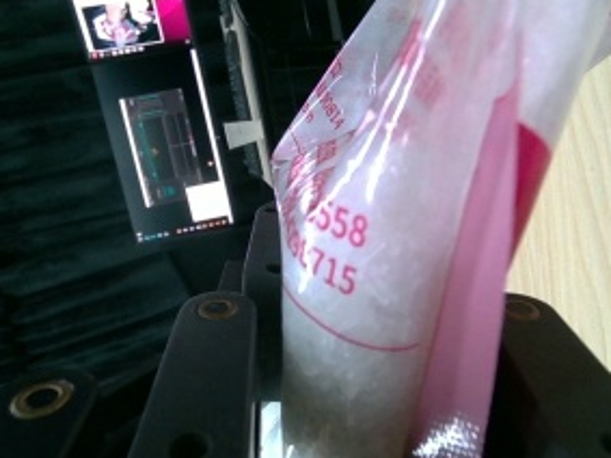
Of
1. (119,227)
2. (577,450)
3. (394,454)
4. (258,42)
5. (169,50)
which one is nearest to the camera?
(577,450)

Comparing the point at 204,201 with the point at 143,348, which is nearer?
the point at 204,201

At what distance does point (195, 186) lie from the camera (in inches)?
75.03

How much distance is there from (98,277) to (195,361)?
2.466 meters

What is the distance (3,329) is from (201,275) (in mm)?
1088

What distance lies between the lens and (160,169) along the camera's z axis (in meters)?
1.893

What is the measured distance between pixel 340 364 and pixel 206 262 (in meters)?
2.051

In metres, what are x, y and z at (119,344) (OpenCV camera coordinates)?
(-0.936, 0.583, 2.360)

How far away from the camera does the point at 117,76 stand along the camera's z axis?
1829 mm

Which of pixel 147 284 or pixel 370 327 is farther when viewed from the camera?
pixel 147 284

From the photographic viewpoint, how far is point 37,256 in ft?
7.458

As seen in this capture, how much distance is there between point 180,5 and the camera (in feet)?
5.881

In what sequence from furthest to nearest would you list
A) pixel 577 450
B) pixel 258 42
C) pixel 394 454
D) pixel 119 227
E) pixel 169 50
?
pixel 119 227
pixel 169 50
pixel 258 42
pixel 394 454
pixel 577 450

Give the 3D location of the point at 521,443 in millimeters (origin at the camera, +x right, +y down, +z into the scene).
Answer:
(29, 28, 61)

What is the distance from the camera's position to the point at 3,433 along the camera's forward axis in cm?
5.3

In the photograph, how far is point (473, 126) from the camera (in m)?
0.063

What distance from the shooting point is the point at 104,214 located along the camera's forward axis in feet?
7.443

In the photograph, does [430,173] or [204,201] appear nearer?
[430,173]

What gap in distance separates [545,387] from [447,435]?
15 millimetres

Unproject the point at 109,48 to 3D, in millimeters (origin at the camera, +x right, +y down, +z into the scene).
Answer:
(-745, -684, 1795)

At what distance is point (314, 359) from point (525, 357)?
0.031 meters

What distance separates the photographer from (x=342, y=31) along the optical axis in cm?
140.1

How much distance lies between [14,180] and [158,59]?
38.99 inches
